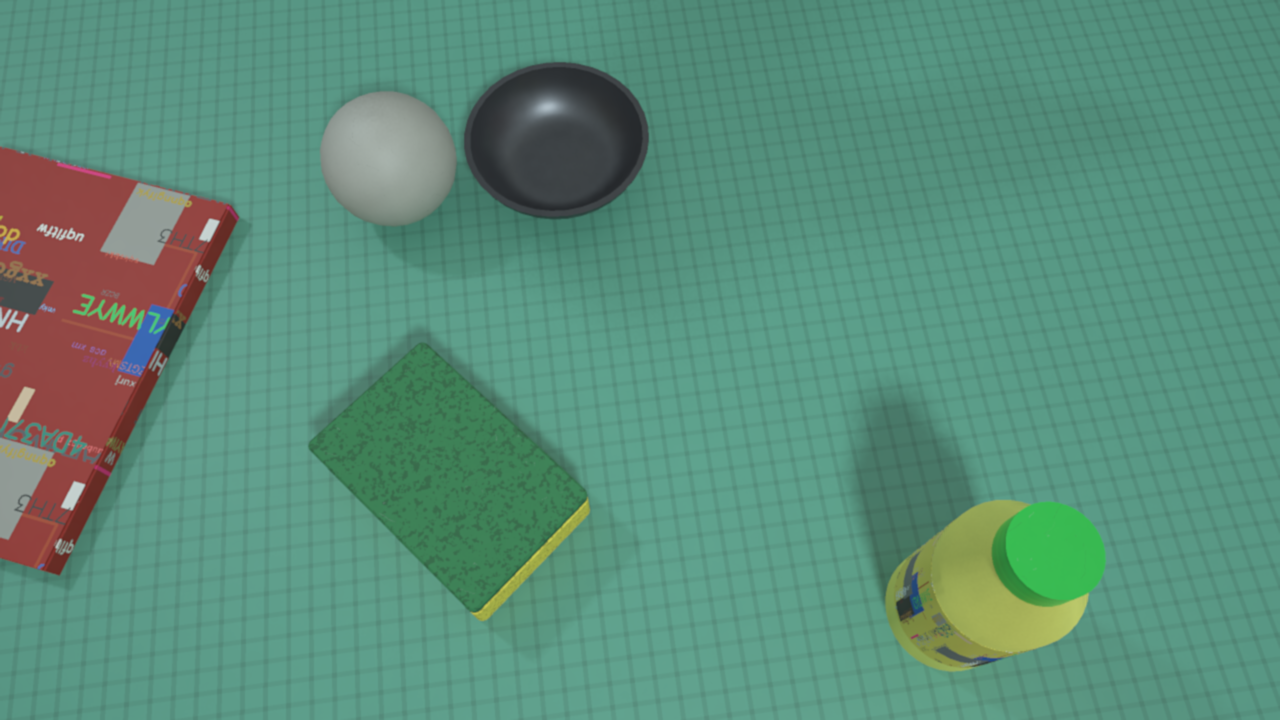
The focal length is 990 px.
1. Please verify whether the lens is less than 30 cm from the book at <85, 332>.
no
2. How far off is the spot at pixel <600, 413> from whoever took this picture? Answer in a sentence.
The z-distance from the camera to the spot at pixel <600, 413> is 43.6 cm.
3. What's the depth to the ball at <388, 158>? Answer in a sentence.
In this image, the depth of the ball at <388, 158> is roughly 42.2 cm.
4. From the camera's point of view, is the bowl at <556, 140> more than 20 cm away?
yes
5. What's the depth to the sponge at <452, 479>? Answer in a sentence.
The depth of the sponge at <452, 479> is 39.5 cm.
6. i need the depth for the spot at pixel <939, 612>
Answer in a sentence.
The spot at pixel <939, 612> is at a depth of 34.0 cm.
7. Does the spot at pixel <635, 406> lie farther from the camera than the spot at pixel <1043, 523>?
yes
8. Okay, the spot at pixel <917, 324> versus the spot at pixel <461, 545>: which one's closer to the camera? Answer in a sentence.
When the spot at pixel <917, 324> and the spot at pixel <461, 545> are compared by distance to the camera, the closer is the spot at pixel <461, 545>.
